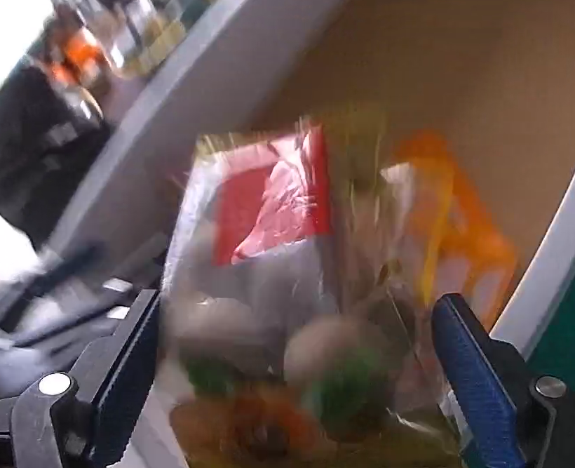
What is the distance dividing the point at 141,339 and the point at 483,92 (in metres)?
0.281

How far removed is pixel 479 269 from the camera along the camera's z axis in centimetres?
24.2

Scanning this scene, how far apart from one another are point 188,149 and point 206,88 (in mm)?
58

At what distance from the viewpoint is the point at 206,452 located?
0.380 feet

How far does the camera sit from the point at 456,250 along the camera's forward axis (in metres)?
0.251

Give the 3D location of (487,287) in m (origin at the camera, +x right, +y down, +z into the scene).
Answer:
(0.119, 0.034, 0.238)

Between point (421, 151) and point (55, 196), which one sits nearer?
point (421, 151)

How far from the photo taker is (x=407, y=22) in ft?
1.107

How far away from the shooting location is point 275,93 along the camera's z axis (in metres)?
0.396

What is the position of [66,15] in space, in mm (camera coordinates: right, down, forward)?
(-614, -582, 964)

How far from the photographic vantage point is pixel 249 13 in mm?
353

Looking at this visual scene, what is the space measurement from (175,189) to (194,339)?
0.295m

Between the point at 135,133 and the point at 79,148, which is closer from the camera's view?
the point at 135,133

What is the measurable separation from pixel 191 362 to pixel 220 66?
0.310 m

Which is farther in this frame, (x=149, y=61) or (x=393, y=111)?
(x=149, y=61)

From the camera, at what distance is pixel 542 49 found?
26.0cm

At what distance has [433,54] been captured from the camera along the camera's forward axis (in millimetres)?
313

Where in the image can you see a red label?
(275,204)
